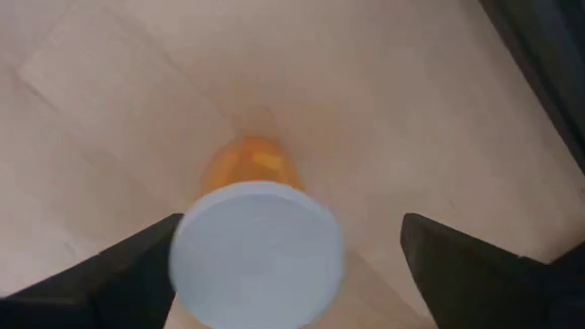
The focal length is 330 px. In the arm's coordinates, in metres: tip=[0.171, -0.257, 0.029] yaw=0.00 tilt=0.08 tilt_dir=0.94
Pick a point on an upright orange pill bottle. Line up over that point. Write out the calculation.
Upright orange pill bottle: pixel (258, 252)
Where the gripper would land: (289, 235)
Gap right in the image: about -0.011 m
Gap up in the image: about 0.008 m (measured parallel to the ground, though from here the point appears below the landing spot)
Image right, in the arm's axes = (cos(yaw), sin(yaw)) = (cos(0.00), sin(0.00)) = (1.000, 0.000)
Image up, in the arm's axes = (-sin(yaw), cos(yaw)) = (0.000, 1.000)
Move = gap right * image right + gap up * image up = -0.011 * (1.000, 0.000) + 0.008 * (0.000, 1.000) = (-0.011, 0.008) m
New position = tip + move = (0.171, -0.257) + (-0.011, 0.008) = (0.160, -0.249) m
Distance to move = sqrt((-0.011)^2 + 0.008^2) = 0.014 m
Already lined up (within 0.02 m)? 0.014 < 0.02, so yes
